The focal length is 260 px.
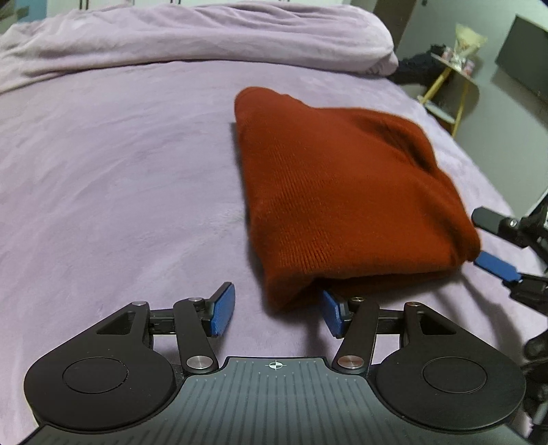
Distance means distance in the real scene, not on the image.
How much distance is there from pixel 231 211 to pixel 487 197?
462 mm

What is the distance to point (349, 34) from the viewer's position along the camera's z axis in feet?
1.85

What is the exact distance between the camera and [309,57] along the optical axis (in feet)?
1.74

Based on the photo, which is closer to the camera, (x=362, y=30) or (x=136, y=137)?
(x=136, y=137)

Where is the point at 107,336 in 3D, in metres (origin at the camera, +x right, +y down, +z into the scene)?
(-0.053, 0.035, 0.063)

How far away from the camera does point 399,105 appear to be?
0.51 m

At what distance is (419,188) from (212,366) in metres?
0.19

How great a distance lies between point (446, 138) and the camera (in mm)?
469

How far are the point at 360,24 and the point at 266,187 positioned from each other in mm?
788

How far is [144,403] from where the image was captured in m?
0.04

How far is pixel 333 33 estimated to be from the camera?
21.92 inches

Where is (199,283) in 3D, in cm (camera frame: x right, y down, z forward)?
(-5.0, 3.8, 16.3)

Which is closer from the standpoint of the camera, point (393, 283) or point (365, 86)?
point (393, 283)

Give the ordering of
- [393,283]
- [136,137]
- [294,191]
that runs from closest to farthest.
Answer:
[294,191]
[393,283]
[136,137]

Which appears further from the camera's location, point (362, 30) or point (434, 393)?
point (362, 30)

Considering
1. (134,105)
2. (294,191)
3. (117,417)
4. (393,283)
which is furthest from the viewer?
(134,105)

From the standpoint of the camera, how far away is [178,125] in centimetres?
28.2

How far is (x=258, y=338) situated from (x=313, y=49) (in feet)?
2.11

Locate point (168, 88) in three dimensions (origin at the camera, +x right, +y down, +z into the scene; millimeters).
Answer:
(-174, -226, 351)

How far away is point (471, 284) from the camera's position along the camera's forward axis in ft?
0.71

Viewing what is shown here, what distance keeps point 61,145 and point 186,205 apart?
207 mm

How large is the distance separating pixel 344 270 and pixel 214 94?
0.34 metres

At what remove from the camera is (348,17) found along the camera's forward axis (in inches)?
23.23
